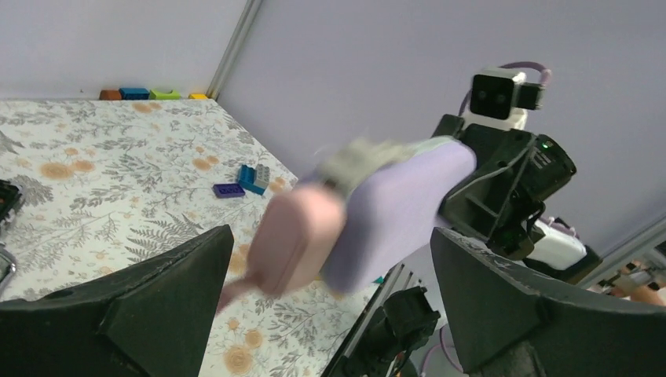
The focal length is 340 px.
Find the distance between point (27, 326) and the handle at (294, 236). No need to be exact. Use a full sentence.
The handle at (294, 236) lies at a distance from point (27, 326) of about 88 mm.
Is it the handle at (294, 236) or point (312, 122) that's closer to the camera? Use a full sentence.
From the camera's viewpoint, the closer of the handle at (294, 236) and point (312, 122) is the handle at (294, 236).
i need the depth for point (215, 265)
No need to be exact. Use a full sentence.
The distance from the camera to point (215, 265) comes out to 130 mm.
